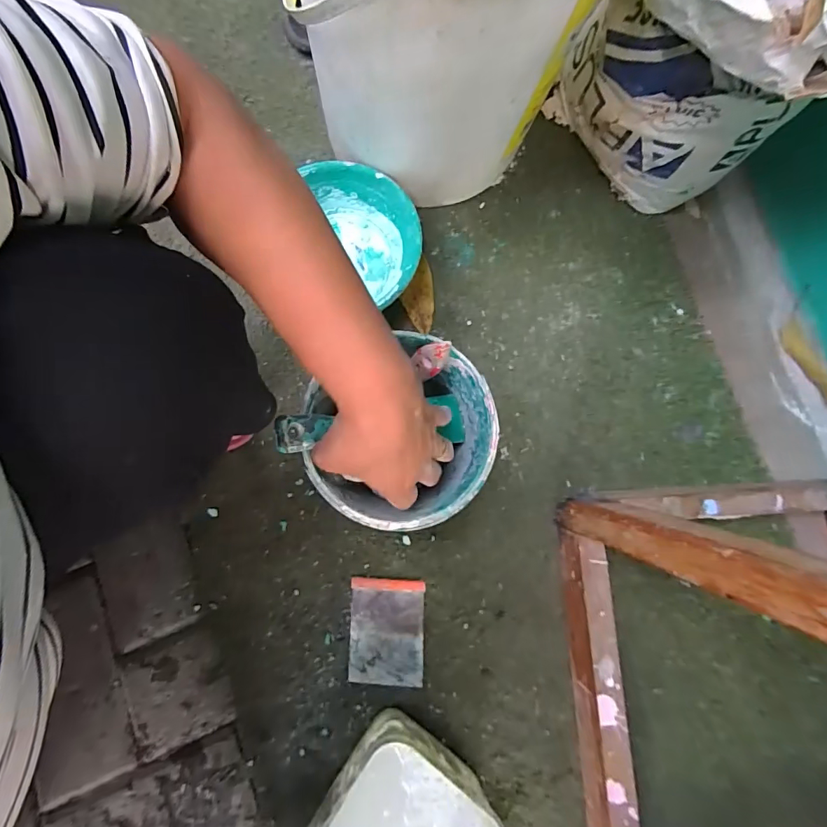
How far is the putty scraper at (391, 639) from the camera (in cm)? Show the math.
Endpoints: (388, 578), (388, 687)
Physical size ≈ 11.9 cm
Size in the image = 687 - 578 = 109 px
Focal length ≈ 450 px
Distance = focal length × physical size / size in the image = 450 × 11.9 / 109 = 49.1 cm
